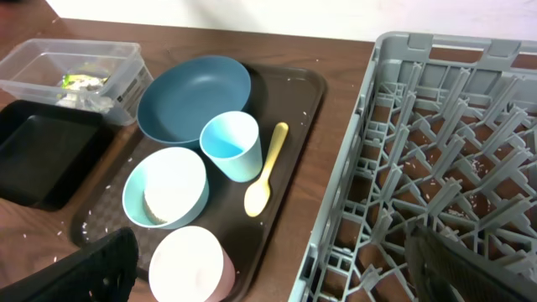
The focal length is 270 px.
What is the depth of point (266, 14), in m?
0.57
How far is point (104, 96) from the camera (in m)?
0.45
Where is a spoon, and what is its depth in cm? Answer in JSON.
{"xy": [258, 192], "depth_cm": 38.1}
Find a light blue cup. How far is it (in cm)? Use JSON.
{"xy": [230, 143], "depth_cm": 39.4}
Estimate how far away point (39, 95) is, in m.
0.50
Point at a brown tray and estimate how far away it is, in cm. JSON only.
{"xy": [288, 88], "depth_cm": 49.5}
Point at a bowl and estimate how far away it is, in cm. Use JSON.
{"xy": [169, 176], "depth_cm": 41.4}
